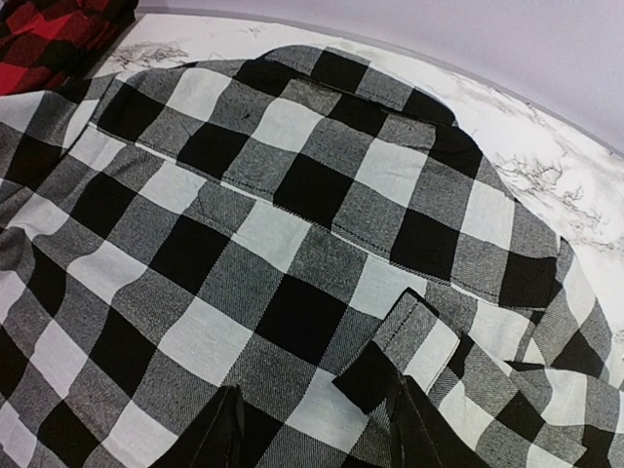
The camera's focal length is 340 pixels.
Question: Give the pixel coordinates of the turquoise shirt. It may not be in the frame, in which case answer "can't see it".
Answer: can't see it

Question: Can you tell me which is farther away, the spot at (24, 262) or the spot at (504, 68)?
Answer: spot at (504, 68)

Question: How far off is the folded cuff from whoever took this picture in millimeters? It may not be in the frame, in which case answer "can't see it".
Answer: 169

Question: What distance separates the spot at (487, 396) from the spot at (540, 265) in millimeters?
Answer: 96

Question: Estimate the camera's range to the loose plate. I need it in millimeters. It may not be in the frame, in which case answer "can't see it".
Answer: can't see it

